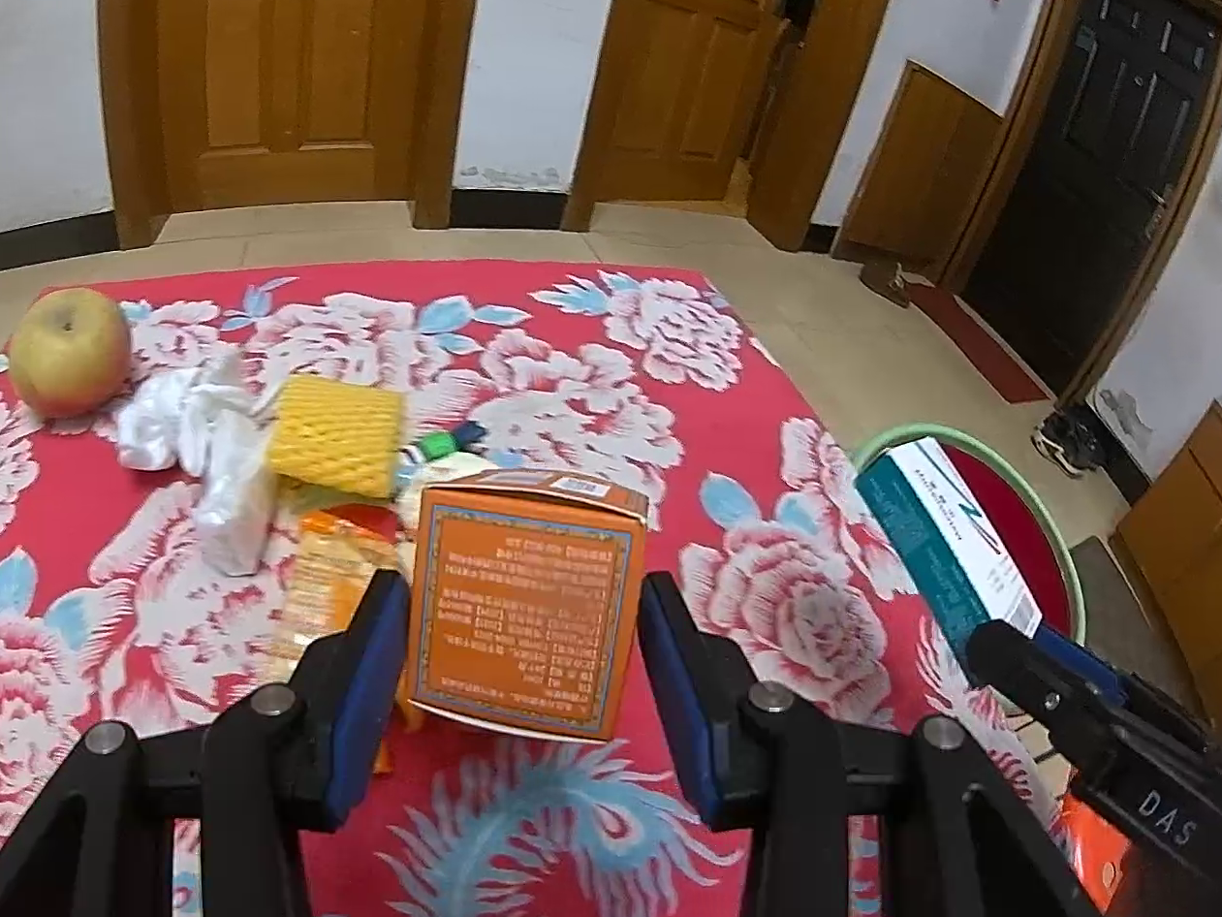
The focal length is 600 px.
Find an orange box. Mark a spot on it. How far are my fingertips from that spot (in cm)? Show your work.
Where the fingertips would meet: pixel (530, 588), depth ≈ 13.1 cm
Orange box: pixel (528, 572), depth ≈ 10.8 cm
Ahead = object depth − fingertip depth = 10.8 − 13.1 = -2.3 cm
Right of the fingertips ≈ 0.0 cm
Down from the fingertips ≈ -0.9 cm
Straight-line distance = √(ahead² + right² + down²) = √((-2.3)² + 0.0² + (-0.9)²) = 2.5 cm
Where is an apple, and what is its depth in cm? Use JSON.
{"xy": [71, 349], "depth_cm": 22.7}
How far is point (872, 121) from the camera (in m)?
1.692
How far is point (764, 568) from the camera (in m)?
0.268
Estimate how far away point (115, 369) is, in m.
0.252
